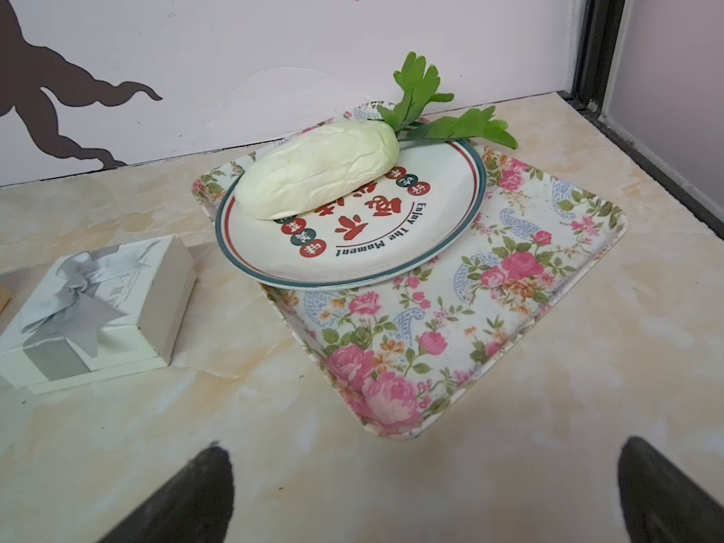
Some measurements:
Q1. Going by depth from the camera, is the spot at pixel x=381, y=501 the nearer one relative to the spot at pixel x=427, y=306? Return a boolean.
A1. True

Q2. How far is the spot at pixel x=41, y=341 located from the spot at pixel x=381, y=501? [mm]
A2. About 192 millimeters, straight-line.

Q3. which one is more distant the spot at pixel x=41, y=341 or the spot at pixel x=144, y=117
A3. That would be the spot at pixel x=144, y=117.

